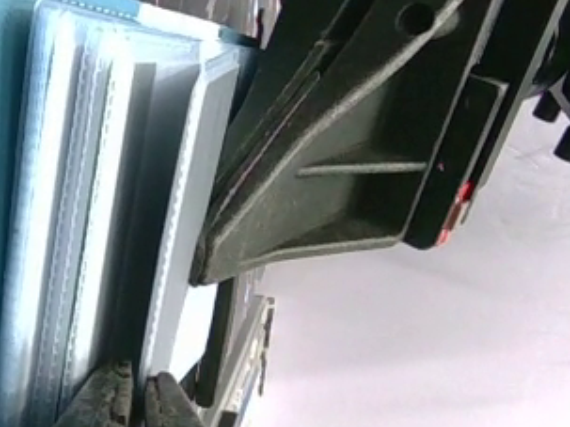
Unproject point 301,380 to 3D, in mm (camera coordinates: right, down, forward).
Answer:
(13, 148, 719)

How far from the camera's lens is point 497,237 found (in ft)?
2.187

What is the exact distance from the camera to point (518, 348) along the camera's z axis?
0.691 m

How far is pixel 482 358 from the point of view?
696mm

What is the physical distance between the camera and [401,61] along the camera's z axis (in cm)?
20.6

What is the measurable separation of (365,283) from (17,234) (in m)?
0.583

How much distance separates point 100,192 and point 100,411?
3.9 cm

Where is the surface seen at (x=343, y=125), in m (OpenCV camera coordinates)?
(0.014, -0.022, 0.214)

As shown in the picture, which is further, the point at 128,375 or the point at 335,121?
the point at 335,121

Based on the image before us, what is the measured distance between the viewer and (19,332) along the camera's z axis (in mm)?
118

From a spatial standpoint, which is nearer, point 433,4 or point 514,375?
point 433,4

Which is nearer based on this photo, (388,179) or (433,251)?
(388,179)

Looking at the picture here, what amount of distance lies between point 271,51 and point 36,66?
100mm

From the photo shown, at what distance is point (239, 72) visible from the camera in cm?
19.8

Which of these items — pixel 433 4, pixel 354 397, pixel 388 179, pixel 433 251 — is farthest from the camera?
pixel 354 397

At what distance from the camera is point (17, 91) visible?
11.6 cm

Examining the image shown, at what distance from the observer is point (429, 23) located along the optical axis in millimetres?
209

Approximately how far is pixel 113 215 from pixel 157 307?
0.076ft

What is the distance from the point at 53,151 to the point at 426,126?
0.435 feet

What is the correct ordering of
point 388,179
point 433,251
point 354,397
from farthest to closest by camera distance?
point 354,397 > point 433,251 > point 388,179

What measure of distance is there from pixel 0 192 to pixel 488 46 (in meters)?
0.162

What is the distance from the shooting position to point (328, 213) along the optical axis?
22.9cm

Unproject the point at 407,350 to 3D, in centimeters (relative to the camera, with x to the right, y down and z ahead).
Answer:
(9.9, 11.6, 70.0)
